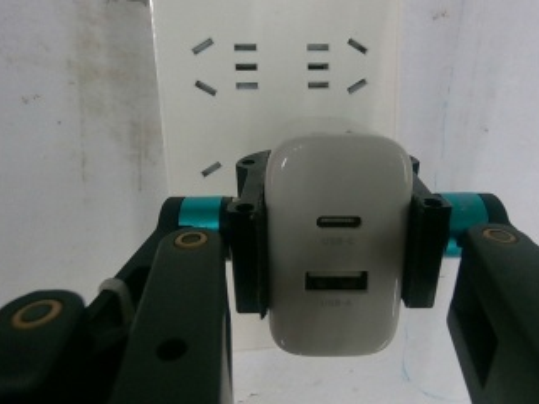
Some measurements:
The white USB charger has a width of 3cm.
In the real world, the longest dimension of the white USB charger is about 6cm.
